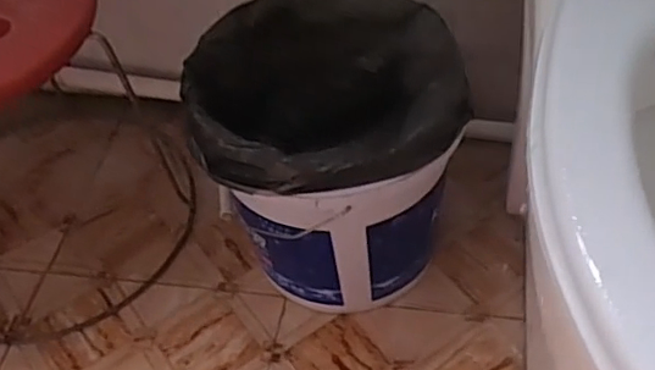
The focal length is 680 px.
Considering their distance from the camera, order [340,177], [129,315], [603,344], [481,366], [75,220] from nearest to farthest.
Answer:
[603,344] < [340,177] < [481,366] < [129,315] < [75,220]

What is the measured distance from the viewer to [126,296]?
0.830 m

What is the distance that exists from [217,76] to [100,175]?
0.319m

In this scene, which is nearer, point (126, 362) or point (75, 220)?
point (126, 362)

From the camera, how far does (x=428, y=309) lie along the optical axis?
0.779 metres

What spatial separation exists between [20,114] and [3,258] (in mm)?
217

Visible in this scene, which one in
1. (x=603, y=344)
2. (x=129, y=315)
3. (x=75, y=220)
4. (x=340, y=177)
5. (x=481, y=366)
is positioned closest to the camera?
(x=603, y=344)

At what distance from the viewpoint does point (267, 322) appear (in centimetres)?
78.7

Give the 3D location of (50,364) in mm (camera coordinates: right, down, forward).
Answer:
(-305, 203, 779)

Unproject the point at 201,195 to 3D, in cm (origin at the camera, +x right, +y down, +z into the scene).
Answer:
(-15.7, 1.9, 90.3)

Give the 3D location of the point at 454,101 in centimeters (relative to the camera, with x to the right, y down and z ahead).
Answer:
(11.5, -7.2, 61.8)

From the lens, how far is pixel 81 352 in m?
0.787

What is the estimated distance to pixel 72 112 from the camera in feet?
3.257

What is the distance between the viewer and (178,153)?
2.944 ft

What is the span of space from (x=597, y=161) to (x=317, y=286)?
422mm

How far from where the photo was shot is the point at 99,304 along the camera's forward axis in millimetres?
826

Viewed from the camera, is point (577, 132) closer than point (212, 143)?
Yes

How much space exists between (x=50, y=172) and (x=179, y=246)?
23.1 cm

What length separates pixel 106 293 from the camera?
32.83 inches

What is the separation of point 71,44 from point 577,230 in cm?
52.0

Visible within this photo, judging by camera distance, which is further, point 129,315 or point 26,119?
point 26,119

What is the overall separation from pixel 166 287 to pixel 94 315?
0.085 metres

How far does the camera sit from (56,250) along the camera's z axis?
34.83 inches
